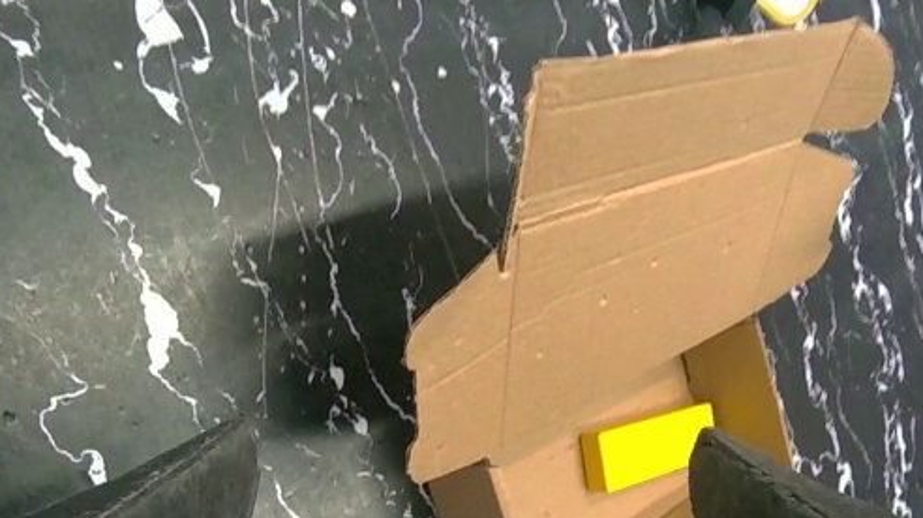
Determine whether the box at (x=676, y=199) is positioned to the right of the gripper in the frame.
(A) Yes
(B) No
A
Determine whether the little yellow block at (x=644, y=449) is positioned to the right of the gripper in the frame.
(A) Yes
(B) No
A
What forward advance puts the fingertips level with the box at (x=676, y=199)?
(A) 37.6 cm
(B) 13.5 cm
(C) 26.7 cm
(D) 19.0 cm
B
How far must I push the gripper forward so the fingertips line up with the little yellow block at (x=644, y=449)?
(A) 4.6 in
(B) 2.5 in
A
